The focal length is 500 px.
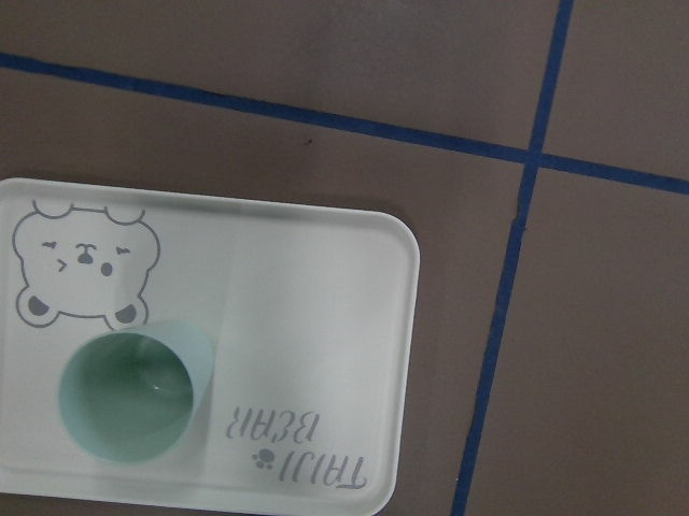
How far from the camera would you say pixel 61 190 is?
13.49 inches

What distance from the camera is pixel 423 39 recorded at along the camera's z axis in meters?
0.35

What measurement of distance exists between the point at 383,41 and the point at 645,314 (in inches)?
10.75

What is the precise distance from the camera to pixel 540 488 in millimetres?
368

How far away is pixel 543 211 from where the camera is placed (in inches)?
14.06

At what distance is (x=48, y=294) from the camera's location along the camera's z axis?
0.35 metres

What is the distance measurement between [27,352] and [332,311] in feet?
0.71

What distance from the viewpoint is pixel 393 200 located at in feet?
1.16

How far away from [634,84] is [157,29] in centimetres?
33.9

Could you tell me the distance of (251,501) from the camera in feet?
1.17

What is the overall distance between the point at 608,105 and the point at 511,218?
10.6 cm

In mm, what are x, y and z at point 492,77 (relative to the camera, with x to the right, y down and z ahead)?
(104, -127, 352)

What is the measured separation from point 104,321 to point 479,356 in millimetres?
269

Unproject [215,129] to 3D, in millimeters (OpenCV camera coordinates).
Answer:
(-91, -89, 348)

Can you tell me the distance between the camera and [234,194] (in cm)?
35.0

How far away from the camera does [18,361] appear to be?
0.35 metres

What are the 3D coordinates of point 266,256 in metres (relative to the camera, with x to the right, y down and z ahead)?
(-0.056, 0.000, 0.352)

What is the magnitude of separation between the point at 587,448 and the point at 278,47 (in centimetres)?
36.7
